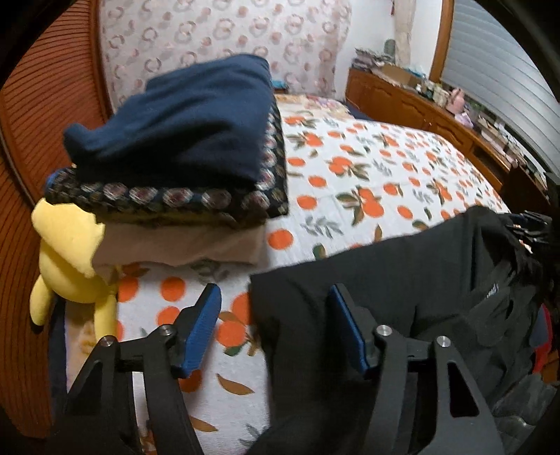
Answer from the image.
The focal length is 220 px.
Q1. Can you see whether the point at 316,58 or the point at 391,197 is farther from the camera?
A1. The point at 316,58

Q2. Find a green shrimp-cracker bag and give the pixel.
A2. No green shrimp-cracker bag in this image

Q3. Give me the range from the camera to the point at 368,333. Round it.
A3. 7 centimeters

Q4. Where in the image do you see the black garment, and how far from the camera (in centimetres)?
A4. 403,287, 13 centimeters

